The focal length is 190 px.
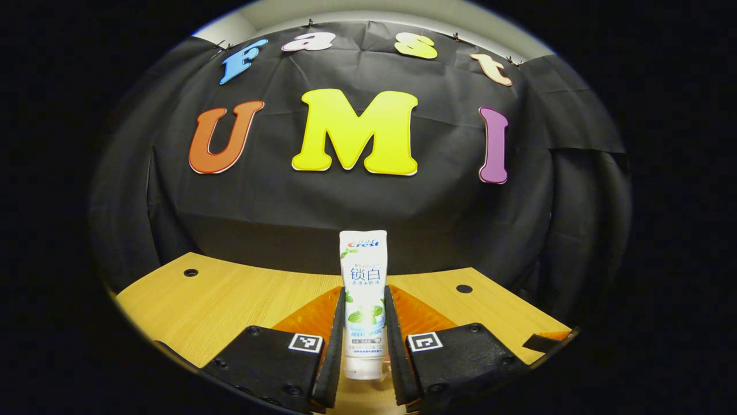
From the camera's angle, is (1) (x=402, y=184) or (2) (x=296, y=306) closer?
(2) (x=296, y=306)

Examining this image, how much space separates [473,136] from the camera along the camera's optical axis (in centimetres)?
47.7

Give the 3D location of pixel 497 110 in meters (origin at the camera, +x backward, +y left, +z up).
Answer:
(-0.442, -0.484, 0.418)

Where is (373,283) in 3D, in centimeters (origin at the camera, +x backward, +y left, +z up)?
(-12.4, -0.6, -5.9)

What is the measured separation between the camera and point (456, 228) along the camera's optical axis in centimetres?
51.7

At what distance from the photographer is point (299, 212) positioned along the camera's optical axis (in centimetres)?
46.0

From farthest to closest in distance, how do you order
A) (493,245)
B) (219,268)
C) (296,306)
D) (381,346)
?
(493,245) → (219,268) → (296,306) → (381,346)

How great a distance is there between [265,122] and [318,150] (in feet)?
0.670

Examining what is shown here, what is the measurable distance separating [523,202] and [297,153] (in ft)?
2.410

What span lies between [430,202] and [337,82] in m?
0.501

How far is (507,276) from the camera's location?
517mm

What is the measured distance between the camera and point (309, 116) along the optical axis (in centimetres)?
43.4

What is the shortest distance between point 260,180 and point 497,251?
0.805m

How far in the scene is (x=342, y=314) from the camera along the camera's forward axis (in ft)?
0.316

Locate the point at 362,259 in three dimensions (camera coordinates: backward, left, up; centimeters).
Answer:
(-13.5, 0.2, -4.2)

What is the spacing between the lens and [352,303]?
0.113m

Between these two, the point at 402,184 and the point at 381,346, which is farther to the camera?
the point at 402,184

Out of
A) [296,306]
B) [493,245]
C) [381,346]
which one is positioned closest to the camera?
[381,346]

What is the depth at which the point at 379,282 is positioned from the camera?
4.93 inches

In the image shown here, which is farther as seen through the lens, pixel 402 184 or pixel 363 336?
pixel 402 184

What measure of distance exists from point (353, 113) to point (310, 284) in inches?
21.30

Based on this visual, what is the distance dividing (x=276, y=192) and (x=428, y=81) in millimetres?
640

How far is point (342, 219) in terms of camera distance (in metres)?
0.474
